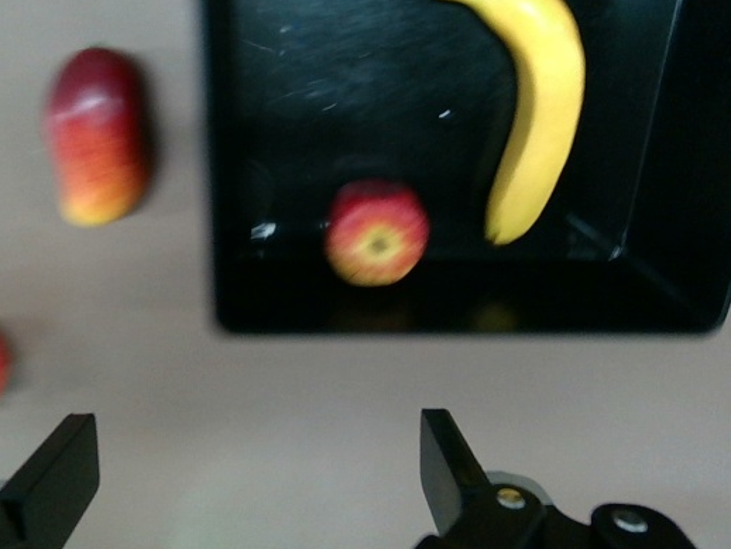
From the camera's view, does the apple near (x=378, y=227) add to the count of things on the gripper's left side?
No.
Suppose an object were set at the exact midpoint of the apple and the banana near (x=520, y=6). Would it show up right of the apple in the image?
Yes.
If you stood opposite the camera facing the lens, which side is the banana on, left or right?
Left.
